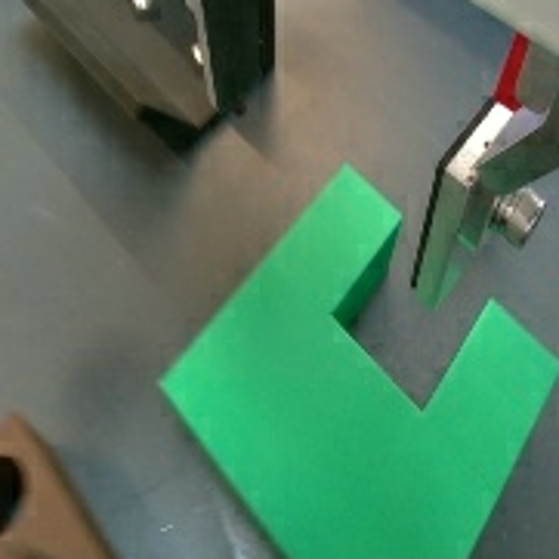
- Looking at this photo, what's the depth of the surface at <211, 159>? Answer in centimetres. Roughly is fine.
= 24
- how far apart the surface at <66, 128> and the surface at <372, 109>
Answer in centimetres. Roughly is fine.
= 16
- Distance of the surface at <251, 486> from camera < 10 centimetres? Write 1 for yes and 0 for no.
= 0
